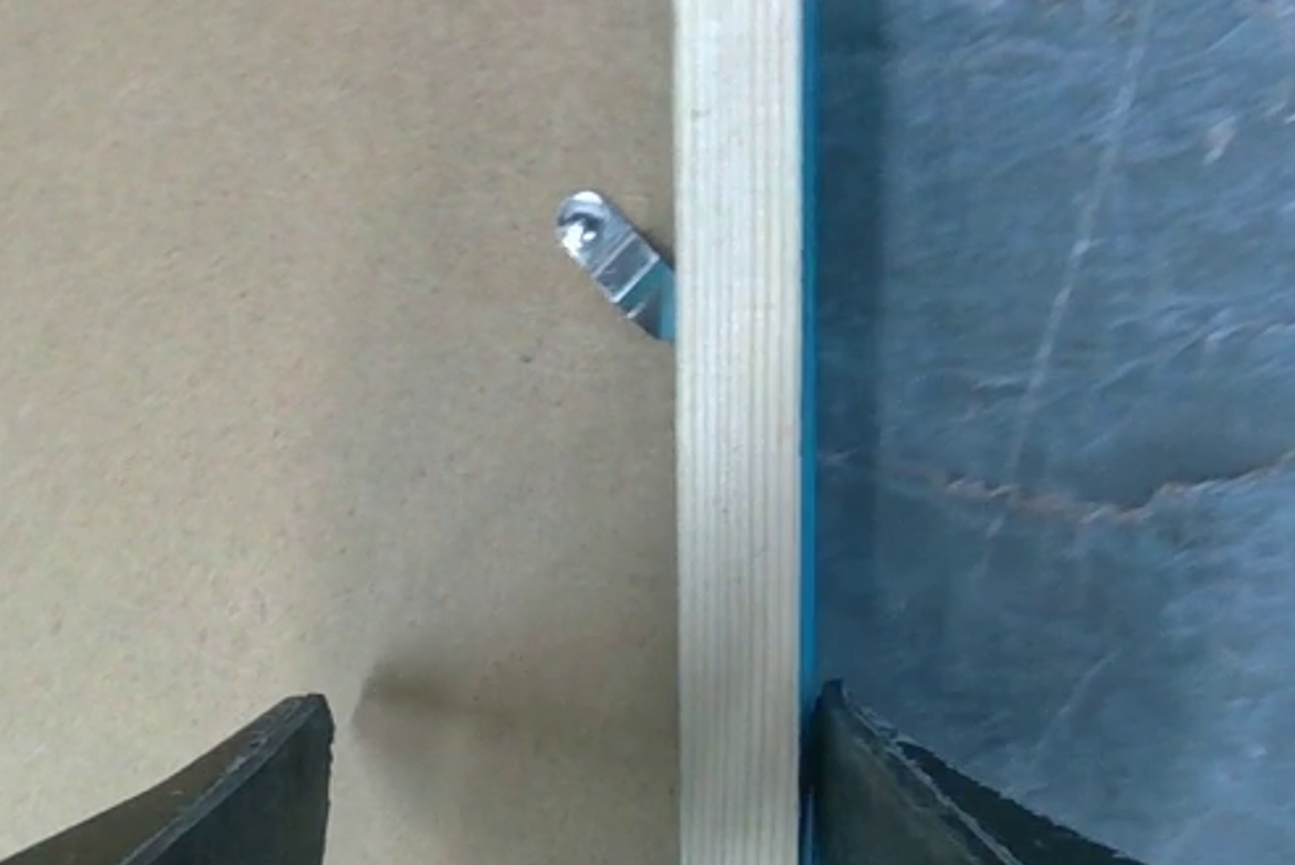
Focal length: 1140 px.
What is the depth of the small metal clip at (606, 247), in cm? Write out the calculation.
Actual size: about 2.2 cm
Edges: (562, 204), (674, 315)
Size in the image = sqrt((674 - 562)^2 + (315 - 204)^2) = 158 px
Depth = focal length * actual size / size in the image = 1140 * 2.2 / 158 = 15.9 cm
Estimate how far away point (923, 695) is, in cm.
14.9
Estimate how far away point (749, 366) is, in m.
0.14
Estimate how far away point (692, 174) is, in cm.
14.1
